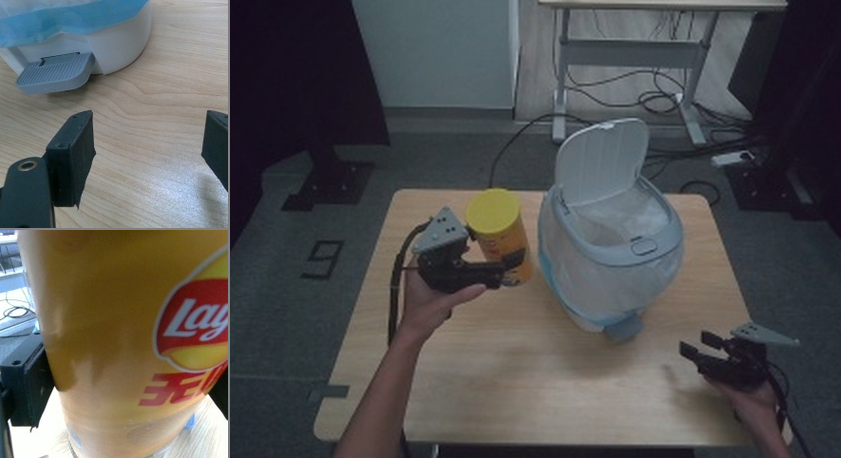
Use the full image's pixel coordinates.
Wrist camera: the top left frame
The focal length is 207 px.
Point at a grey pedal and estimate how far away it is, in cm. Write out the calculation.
Position in the image: (55, 72)
Edges: (17, 80), (92, 67)
Size in pixels = sqrt((92 - 17)**2 + (80 - 67)**2) = 76 px
Actual size ~ 6.8 cm
Depth = focal length * actual size / size in pixels = 207 * 6.8 / 76 = 18.5 cm
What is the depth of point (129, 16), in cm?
15.9
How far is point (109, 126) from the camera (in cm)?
16.6
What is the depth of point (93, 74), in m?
0.213
